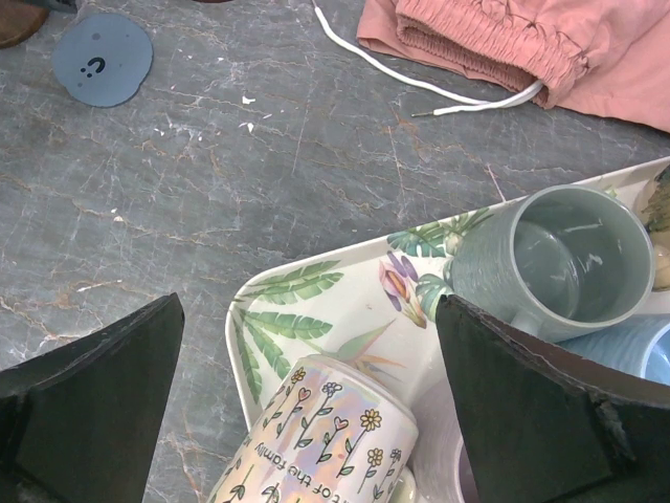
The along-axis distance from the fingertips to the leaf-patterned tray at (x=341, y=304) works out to 10 centimetres.
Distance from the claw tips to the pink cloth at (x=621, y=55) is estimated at 39 centimetres.
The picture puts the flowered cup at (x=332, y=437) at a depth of 23 centimetres.
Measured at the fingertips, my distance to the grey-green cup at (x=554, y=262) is 27 centimetres.
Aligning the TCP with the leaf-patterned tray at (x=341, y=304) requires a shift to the right.
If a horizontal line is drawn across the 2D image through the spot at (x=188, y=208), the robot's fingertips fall below it.
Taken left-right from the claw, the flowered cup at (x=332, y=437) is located 1 centimetre to the right.
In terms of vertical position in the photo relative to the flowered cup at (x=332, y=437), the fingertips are further up.
